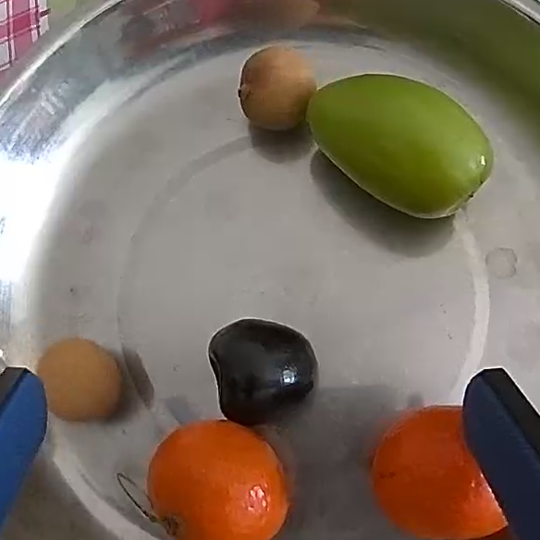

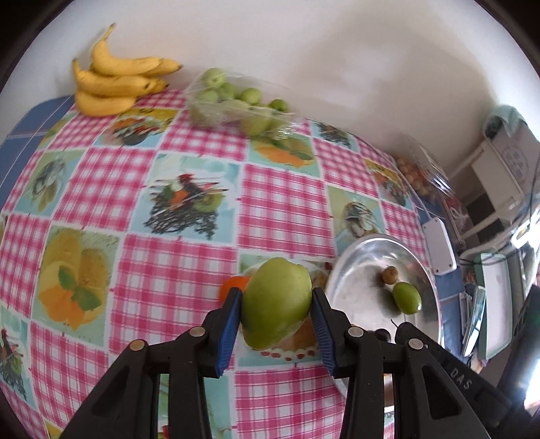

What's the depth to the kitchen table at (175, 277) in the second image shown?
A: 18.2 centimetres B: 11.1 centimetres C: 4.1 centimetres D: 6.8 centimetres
A
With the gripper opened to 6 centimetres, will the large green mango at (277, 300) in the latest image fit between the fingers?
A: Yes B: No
A
